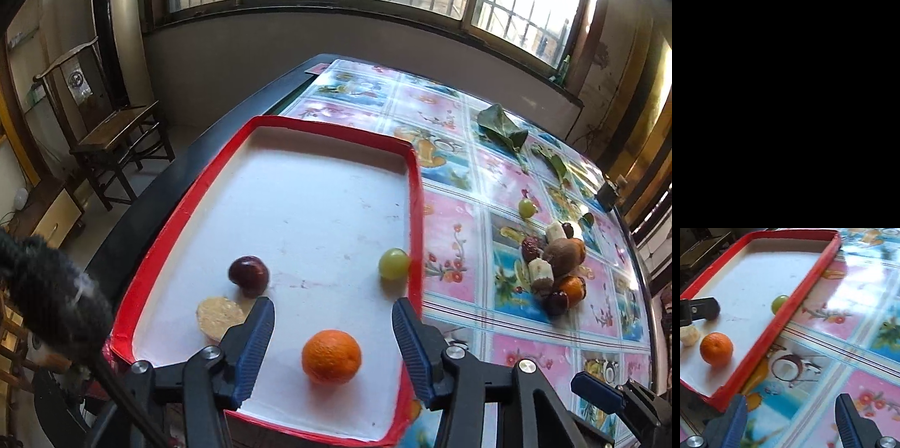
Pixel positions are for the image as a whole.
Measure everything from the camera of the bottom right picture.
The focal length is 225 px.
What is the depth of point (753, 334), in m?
0.26
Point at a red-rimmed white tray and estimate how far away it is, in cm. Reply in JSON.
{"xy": [792, 307], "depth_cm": 24.5}
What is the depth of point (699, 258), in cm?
125.1
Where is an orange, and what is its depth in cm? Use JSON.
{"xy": [716, 349], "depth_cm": 21.9}
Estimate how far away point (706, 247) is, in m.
1.35
